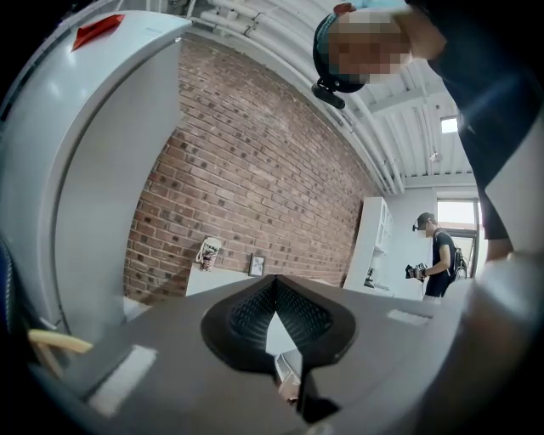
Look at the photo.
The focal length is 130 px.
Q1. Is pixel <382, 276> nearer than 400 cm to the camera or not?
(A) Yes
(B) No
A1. A

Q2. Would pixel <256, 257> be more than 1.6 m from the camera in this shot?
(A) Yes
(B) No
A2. B

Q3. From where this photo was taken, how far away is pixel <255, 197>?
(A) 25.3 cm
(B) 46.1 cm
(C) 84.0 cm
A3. C

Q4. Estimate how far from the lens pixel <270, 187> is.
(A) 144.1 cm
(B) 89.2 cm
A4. B

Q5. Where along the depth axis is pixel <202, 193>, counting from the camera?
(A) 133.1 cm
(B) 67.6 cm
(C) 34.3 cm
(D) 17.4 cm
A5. B

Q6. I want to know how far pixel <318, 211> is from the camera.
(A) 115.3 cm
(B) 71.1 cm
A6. A

